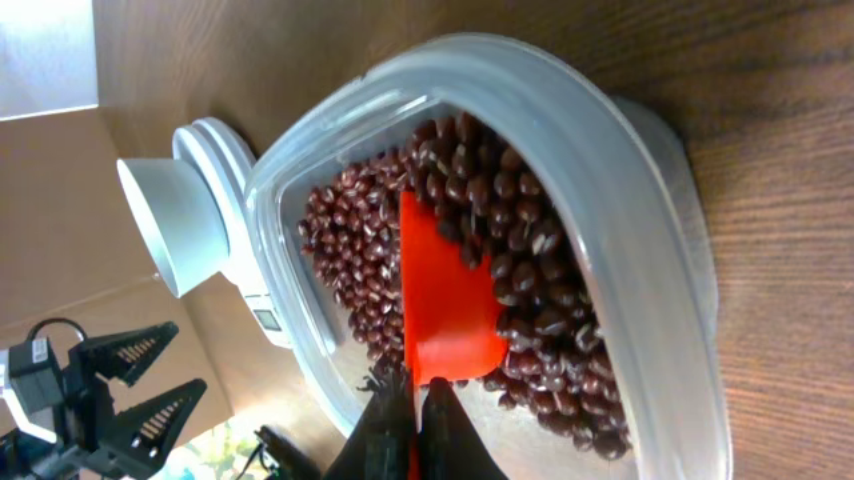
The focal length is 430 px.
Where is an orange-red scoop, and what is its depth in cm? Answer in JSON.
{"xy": [455, 346], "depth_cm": 10.8}
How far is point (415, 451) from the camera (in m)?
0.074
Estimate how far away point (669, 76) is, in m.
0.113
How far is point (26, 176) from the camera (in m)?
0.916
